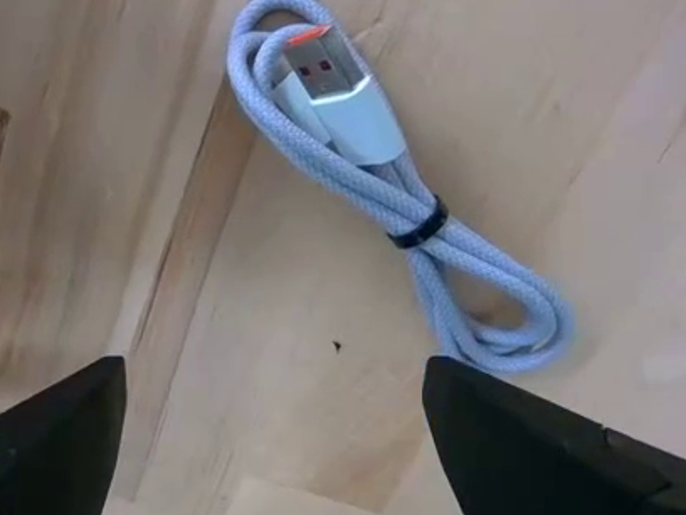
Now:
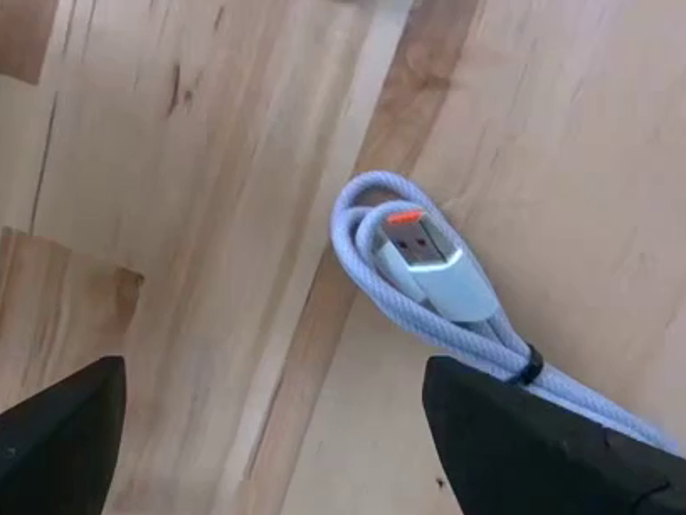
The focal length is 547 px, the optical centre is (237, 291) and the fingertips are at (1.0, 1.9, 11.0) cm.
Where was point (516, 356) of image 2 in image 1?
[421, 206]
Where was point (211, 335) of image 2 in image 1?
[91, 188]
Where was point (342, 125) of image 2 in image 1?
out of view
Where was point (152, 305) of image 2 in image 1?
[20, 151]
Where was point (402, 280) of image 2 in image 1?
[305, 118]
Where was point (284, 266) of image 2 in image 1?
[176, 104]
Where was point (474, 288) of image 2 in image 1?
[381, 124]
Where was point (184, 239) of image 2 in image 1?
[56, 66]
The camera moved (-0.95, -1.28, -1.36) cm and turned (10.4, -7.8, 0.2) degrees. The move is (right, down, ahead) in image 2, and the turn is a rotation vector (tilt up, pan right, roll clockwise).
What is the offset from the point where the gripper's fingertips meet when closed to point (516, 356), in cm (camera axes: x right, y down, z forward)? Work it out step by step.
Match in image 1: (421, 206)
Lens distortion: small
Without the rotation = (421, 206) rotated by (-10.4, 7.8, -0.2) degrees = (506, 303)
Disparity in y = 303 - 356 = -53 px
Pixels from centre = 303 - 291 = 12 px
Depth = (focal length * move down - pixels from centre * move ahead) / disparity = (547 * (-1.28) - 12 * (-1.36)) / (-53) = (-700.16 - (-16.32)) / (-53) = -683.84 / (-53) = 12.9 cm
Right of the camera = (x - centre x) * depth / focal length = (516 - 237) * 12.9 / 547 = 6.6 cm
Down from the camera = (y - centre y) * depth / focal length = (356 - 291) * 12.9 / 547 = 1.5 cm
Offset = (right, down, depth) - fingertips = (6.6, 1.5, 12.9) - (1.0, 1.9, 11.0) = (5.6, -0.4, 1.9) cm
Is that point where the fingertips would close? no
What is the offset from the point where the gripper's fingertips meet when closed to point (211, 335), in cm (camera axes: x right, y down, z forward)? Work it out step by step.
Match in image 1: (91, 188)
Lens distortion: small
Without the rotation = (91, 188) rotated by (-10.4, 7.8, -0.2) degrees = (170, 290)
Disparity in y = 290 - 335 = -45 px
Pixels from centre = 290 - 291 = -1 px
Depth = (focal length * move down - pixels from centre * move ahead) / disparity = (547 * (-1.28) - (-1) * (-1.36)) / (-45) = (-700.16 - 1.36) / (-45) = -701.52 / (-45) = 15.6 cm
Right of the camera = (x - centre x) * depth / focal length = (211 - 237) * 15.6 / 547 = -0.7 cm
Down from the camera = (y - centre y) * depth / focal length = (335 - 291) * 15.6 / 547 = 1.3 cm
Offset = (right, down, depth) - fingertips = (-0.7, 1.3, 15.6) - (1.0, 1.9, 11.0) = (-1.7, -0.6, 4.6) cm
Is that point where the fingertips would close? no
